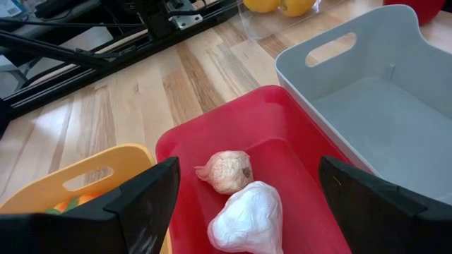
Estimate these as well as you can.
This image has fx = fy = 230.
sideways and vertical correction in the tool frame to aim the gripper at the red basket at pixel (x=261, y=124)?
right 23 millimetres, then down 24 millimetres
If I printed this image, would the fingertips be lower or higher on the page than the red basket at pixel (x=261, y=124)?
lower
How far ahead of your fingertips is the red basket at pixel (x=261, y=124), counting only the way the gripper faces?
129 millimetres
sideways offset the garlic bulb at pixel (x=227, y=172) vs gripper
left 12 millimetres
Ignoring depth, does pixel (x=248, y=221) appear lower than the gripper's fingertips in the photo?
yes
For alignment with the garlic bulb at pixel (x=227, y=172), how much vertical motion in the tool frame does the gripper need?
down 49 millimetres
